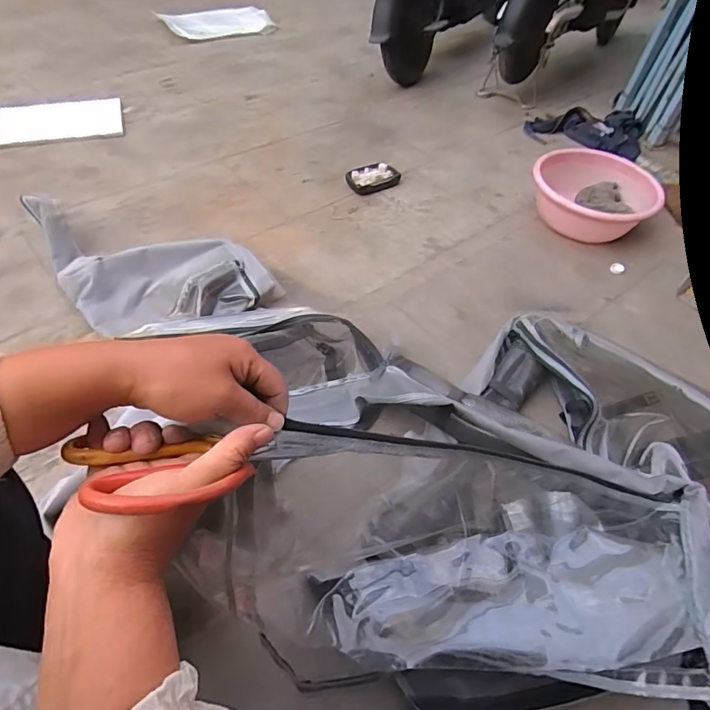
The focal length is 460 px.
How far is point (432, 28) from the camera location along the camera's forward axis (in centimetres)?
187.5

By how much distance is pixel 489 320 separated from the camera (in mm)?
1071

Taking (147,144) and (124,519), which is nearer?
(124,519)

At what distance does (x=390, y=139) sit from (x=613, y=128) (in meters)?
0.916

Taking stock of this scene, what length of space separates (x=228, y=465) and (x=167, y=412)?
63mm

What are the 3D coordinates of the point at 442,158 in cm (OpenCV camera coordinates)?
(31.3, -70.1, 163.4)

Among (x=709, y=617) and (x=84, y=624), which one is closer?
(x=84, y=624)

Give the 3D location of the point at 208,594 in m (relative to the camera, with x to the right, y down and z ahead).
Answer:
(-0.161, 0.263, 0.502)

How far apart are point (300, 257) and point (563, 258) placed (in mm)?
725

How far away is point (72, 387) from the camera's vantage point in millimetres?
278

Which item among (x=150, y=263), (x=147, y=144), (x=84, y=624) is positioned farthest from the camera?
(x=147, y=144)

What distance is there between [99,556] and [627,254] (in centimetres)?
144.5

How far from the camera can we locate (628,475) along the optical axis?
67.5 centimetres

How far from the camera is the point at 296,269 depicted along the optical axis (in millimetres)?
1146

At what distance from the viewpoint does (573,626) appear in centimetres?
54.6

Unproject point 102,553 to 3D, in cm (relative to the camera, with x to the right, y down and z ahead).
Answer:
(-12.9, 10.2, 23.5)

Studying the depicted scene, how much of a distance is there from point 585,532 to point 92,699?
0.621m

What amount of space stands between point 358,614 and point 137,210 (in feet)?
3.853

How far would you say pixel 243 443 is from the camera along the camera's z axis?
28.8 cm

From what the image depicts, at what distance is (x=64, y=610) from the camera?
9.05 inches

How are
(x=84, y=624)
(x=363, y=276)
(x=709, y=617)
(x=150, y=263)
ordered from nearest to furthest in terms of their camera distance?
(x=84, y=624) < (x=709, y=617) < (x=150, y=263) < (x=363, y=276)

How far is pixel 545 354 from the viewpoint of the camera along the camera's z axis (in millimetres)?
917

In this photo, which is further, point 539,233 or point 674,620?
point 539,233
